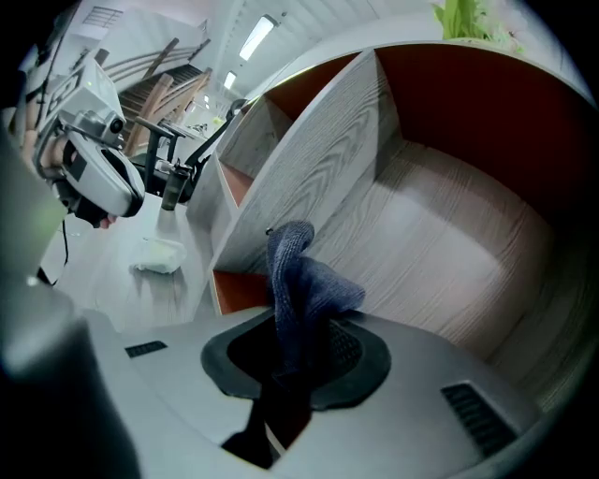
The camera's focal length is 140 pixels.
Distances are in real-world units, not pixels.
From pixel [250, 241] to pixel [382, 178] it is 18.7 centimetres.
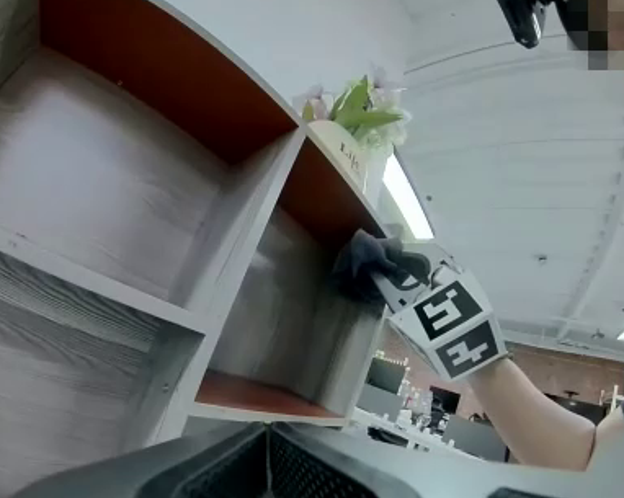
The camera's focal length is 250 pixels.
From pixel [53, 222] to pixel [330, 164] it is 30.1 centimetres.
